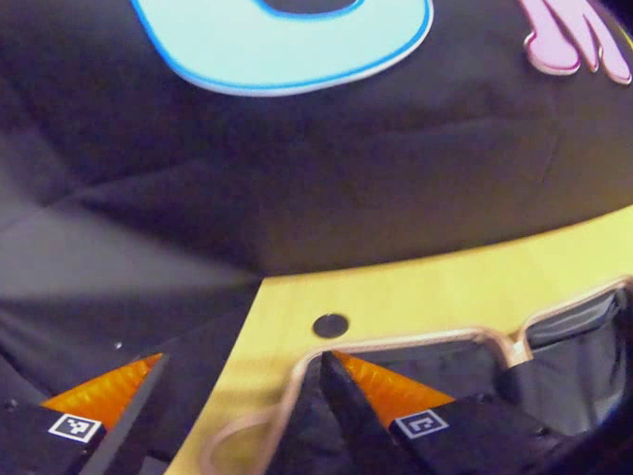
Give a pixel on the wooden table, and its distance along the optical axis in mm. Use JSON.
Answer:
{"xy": [442, 292], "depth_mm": 423}

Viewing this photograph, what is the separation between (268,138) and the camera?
293 mm

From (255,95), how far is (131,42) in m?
0.141

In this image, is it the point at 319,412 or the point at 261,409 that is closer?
the point at 319,412

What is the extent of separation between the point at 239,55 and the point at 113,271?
38.5 cm

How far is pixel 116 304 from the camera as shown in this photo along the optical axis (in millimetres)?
390

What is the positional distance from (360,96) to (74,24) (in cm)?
31.2

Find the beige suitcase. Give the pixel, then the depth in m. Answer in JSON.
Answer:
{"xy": [468, 343], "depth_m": 0.283}

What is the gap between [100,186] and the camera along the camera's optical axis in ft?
1.031

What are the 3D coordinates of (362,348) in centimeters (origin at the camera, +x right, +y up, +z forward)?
(5.6, -13.6, 30.8)

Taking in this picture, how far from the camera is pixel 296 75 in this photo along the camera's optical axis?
0.765ft

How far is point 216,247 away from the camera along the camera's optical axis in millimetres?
438

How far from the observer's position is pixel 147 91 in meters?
0.232

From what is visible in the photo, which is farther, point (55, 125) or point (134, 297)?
point (134, 297)

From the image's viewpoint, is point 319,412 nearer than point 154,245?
Yes

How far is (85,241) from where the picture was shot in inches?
13.51

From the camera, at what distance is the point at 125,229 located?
0.371 m

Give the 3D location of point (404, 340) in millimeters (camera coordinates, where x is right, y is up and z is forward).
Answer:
(101, -126, 303)

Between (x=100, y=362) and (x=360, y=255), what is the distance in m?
0.489
